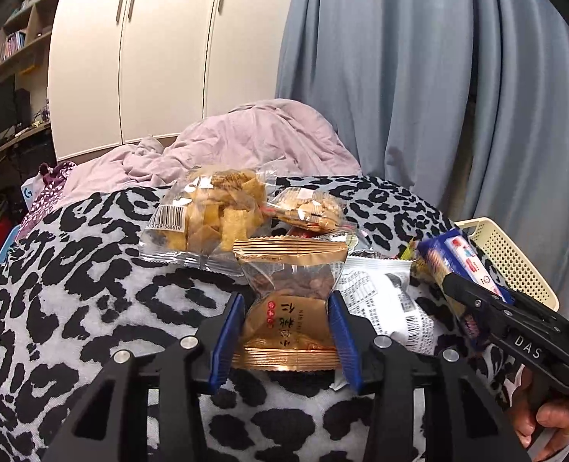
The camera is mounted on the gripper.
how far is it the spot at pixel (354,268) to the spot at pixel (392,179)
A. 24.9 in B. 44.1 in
A.
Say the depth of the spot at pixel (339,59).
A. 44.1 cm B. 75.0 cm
B.
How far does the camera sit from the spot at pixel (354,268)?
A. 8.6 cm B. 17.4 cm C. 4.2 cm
B.
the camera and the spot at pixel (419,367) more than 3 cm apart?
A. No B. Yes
B.
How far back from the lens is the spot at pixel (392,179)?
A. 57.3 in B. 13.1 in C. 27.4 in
C.
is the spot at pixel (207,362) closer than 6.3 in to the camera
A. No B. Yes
B.
